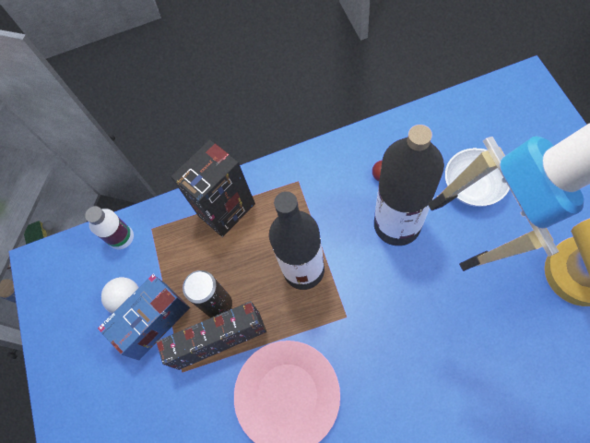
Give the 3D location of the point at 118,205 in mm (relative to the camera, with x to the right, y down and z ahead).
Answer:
(-716, -65, 2046)

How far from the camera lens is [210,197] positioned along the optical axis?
82.8 centimetres

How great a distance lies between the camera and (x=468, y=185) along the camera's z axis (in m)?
0.507

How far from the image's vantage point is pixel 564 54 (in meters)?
2.116

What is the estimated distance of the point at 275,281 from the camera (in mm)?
919

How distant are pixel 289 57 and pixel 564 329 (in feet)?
5.705

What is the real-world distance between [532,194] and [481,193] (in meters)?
0.532

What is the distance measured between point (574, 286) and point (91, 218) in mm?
821

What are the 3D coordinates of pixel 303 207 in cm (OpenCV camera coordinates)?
(1.7, -2.7, 96.9)

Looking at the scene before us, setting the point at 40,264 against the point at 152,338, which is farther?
the point at 40,264

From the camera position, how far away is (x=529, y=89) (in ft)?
3.347

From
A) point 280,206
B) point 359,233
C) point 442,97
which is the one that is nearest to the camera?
point 280,206

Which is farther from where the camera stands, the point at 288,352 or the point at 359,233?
the point at 359,233

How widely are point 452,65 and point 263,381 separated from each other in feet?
5.748

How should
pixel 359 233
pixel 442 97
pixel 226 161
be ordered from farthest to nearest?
pixel 442 97, pixel 359 233, pixel 226 161

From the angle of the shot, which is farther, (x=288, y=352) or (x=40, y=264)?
(x=40, y=264)

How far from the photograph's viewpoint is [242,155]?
6.822 feet

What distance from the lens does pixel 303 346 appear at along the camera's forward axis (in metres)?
0.857

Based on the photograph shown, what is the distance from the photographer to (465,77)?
2.121 metres

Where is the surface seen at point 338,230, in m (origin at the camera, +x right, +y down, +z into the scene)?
(0.082, 0.016, 0.945)

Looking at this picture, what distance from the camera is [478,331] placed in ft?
2.798

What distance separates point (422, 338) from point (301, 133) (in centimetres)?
137.0

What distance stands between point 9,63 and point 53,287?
64.0 cm
